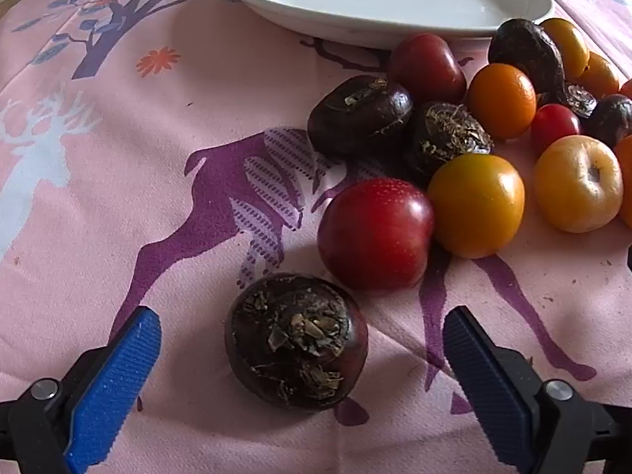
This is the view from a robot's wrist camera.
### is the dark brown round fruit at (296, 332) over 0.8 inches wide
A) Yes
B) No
A

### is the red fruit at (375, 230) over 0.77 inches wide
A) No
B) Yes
B

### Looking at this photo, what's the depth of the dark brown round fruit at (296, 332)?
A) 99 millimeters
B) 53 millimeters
A

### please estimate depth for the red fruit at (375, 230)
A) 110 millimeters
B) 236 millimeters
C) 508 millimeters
A

